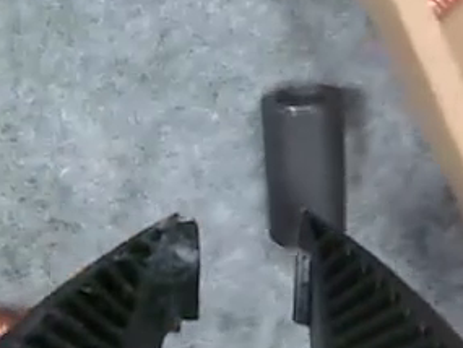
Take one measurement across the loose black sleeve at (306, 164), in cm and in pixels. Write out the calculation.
Physical size ≈ 1.8 cm
Edges: (265, 166), (344, 164)
Size in pixels = √((344 − 265)² + (166 − 164)²) = 79 px
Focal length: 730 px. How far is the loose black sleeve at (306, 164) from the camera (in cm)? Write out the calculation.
Distance from the camera = focal length × physical size ÷ size in pixels = 730 × 1.8 ÷ 79 = 16.6 cm
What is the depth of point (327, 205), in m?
0.168
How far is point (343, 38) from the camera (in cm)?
16.9
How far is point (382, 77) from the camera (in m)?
0.173
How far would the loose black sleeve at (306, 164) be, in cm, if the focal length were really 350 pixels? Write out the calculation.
Distance from the camera = focal length × physical size ÷ size in pixels = 350 × 1.8 ÷ 79 = 8.0 cm
